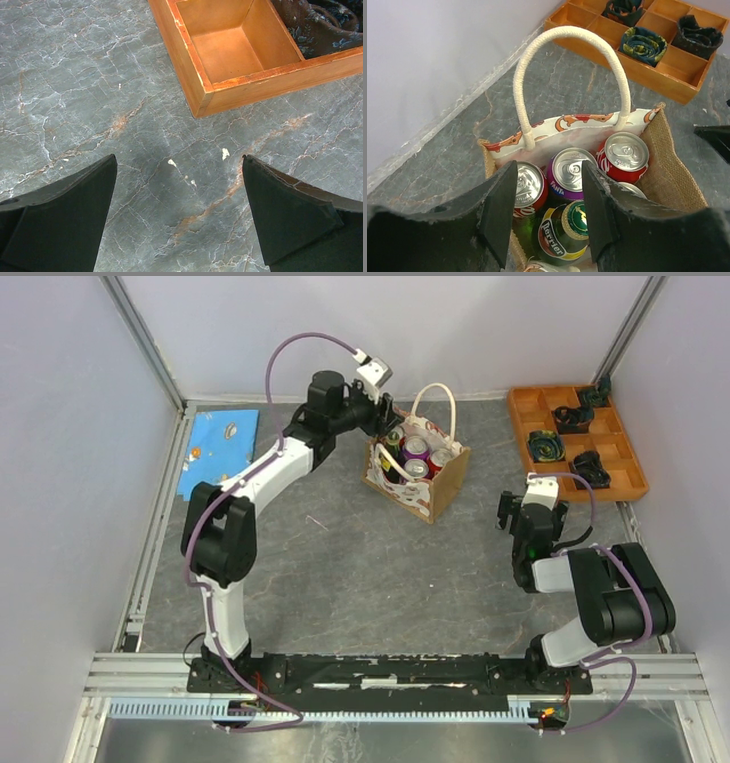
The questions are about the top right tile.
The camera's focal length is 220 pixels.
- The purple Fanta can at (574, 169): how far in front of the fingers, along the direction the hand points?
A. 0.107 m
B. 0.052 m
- B
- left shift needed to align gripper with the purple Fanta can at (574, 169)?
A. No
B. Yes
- A
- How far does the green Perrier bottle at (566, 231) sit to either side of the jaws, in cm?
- 1.3 cm right.
